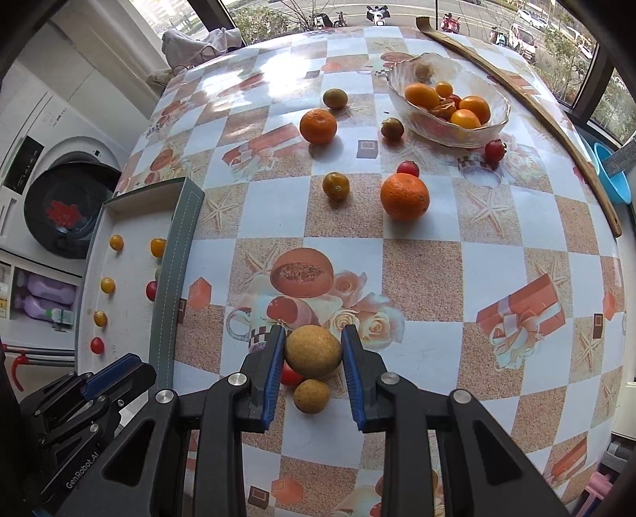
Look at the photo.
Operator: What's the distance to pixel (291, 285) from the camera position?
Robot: 19.6 cm
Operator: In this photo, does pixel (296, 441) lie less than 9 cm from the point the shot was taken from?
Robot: No
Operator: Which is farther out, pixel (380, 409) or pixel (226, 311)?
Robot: Pixel (226, 311)
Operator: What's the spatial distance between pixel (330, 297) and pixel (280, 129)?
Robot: 19.8 cm
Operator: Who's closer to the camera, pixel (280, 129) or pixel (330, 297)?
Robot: Pixel (330, 297)
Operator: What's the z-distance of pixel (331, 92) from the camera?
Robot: 21.3 cm
